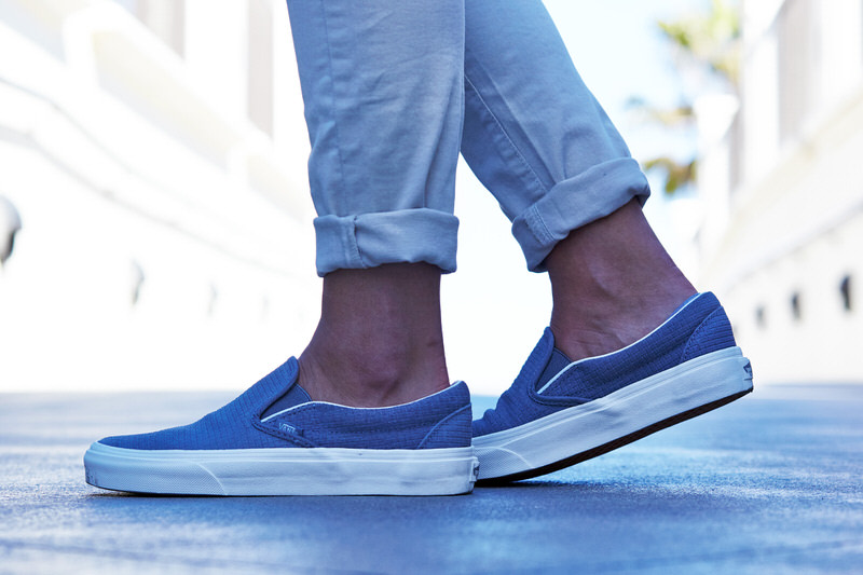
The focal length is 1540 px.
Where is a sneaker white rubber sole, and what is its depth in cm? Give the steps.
Position in the image: (285, 471)
Endpoints: (87, 471), (476, 471)
Apparent size = 476 - 87 = 389 px
Actual size ~ 28.9 cm
Depth = focal length * actual size / apparent size = 1540 * 28.9 / 389 = 114.4 cm
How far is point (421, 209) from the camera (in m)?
1.12
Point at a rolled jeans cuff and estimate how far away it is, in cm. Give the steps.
Position in the image: (386, 240)
Endpoints: (317, 244), (456, 235)
Apparent size = sqrt((456 - 317)**2 + (244 - 235)**2) = 139 px
Actual size ~ 10.1 cm
Depth = focal length * actual size / apparent size = 1540 * 10.1 / 139 = 111.9 cm
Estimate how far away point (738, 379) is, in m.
1.17
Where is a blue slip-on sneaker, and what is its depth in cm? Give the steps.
Position in the image: (298, 449)
Endpoints: (84, 459), (469, 439)
Apparent size = sqrt((469 - 84)**2 + (459 - 439)**2) = 386 px
Actual size ~ 28.8 cm
Depth = focal length * actual size / apparent size = 1540 * 28.8 / 386 = 114.9 cm
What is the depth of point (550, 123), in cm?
121.2
